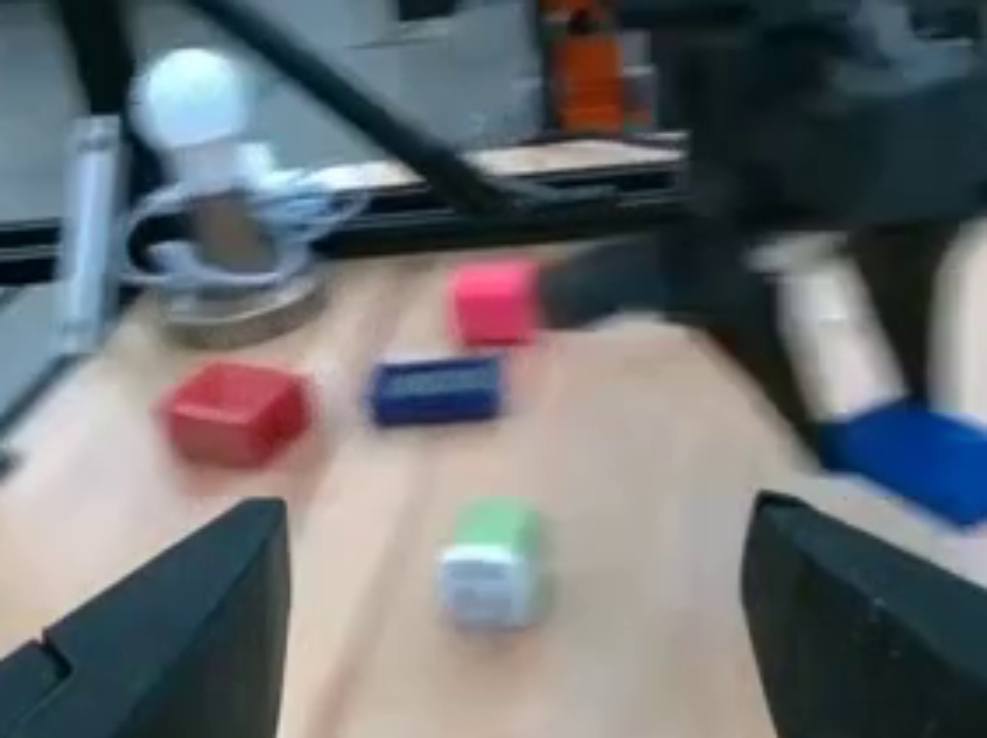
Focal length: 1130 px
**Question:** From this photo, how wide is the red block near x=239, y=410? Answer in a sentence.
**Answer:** I'd estimate 6.6 centimetres.

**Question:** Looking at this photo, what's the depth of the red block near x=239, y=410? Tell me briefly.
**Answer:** Roughly 49.7 centimetres.

